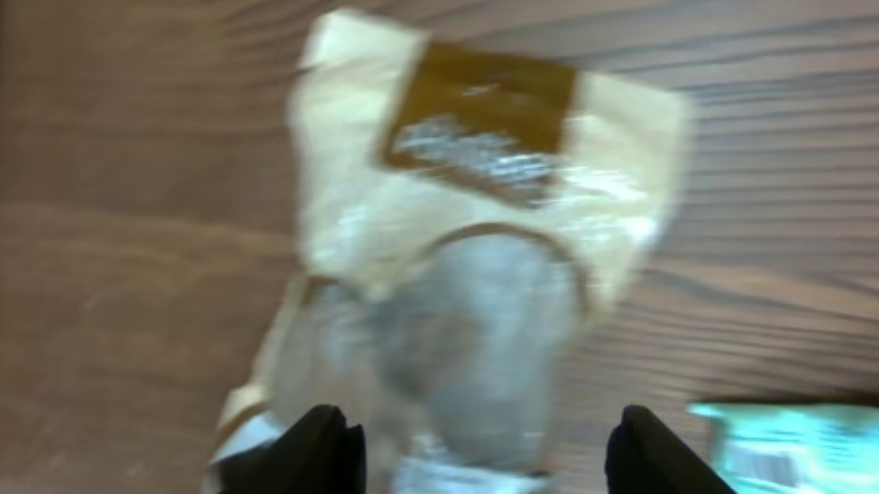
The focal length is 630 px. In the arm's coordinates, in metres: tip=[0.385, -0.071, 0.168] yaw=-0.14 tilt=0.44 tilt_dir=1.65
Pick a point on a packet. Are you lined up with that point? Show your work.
Packet: pixel (490, 161)
Going straight down, the gripper lands at: (503, 299)
Gap right in the picture ≈ -0.005 m
Gap up in the picture ≈ 0.052 m
Picture right, in the arm's axes = (cos(yaw), sin(yaw)) = (cos(-0.14), sin(-0.14)) = (0.990, -0.140)
Picture up, in the arm's axes = (-sin(yaw), cos(yaw)) = (0.140, 0.990)
Move = gap right · picture right + gap up · picture up = -0.005 · (0.990, -0.140) + 0.052 · (0.140, 0.990) = (0.002, 0.052) m
Target = tip + move = (0.385, -0.071) + (0.002, 0.052) = (0.387, -0.019) m
Distance to move = √(0.002² + 0.052²) = 0.052 m
Lined up (within 0.02 m)? 0.052 ≥ 0.02, so no
